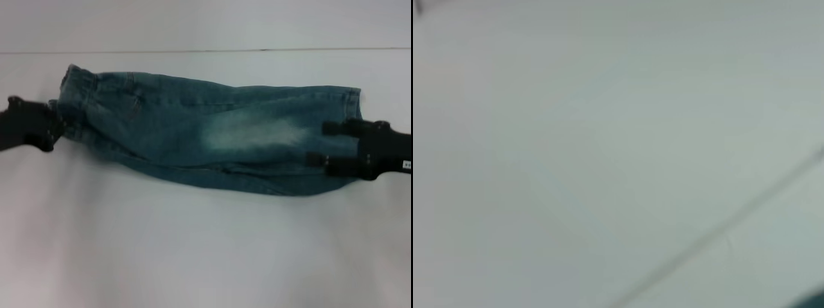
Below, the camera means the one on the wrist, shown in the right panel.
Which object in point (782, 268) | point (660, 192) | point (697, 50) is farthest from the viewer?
point (697, 50)

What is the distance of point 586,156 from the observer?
25.04 inches

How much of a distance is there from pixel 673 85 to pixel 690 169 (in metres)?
0.147

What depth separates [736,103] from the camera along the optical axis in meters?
0.661

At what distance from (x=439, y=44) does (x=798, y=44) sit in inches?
15.33

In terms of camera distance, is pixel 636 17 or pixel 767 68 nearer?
pixel 767 68

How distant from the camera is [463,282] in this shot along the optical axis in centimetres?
52.1

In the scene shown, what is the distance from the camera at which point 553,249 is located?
1.747 ft

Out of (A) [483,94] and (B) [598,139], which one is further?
(A) [483,94]

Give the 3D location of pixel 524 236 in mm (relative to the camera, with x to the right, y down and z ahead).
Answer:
(-57, 50, 554)

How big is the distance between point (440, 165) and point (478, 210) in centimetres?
9.3

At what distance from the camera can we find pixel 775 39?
75.4cm

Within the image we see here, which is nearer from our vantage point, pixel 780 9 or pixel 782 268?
pixel 782 268

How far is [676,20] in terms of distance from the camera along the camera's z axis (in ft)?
2.801

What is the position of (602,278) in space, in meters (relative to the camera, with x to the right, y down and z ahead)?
(-0.009, 0.067, 0.493)

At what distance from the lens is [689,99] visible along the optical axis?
2.254ft

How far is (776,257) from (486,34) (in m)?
0.546

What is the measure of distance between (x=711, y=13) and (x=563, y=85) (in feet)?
0.556

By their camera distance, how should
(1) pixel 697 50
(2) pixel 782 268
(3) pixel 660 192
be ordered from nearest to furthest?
(2) pixel 782 268, (3) pixel 660 192, (1) pixel 697 50

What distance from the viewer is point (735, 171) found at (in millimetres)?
570

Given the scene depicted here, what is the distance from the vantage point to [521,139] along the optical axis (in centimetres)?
68.5

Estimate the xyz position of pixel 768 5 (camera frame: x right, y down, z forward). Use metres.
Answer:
(0.133, -0.132, 0.834)

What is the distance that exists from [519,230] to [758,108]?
0.197 metres
